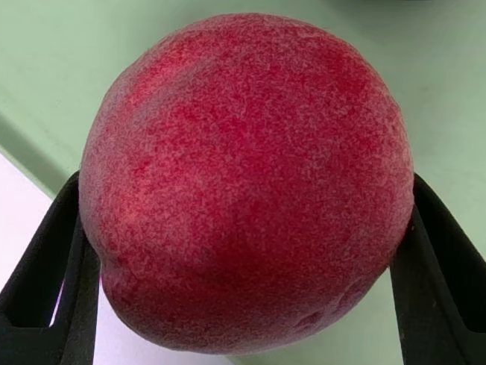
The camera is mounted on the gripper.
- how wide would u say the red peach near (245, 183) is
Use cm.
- approximately 6.5 centimeters
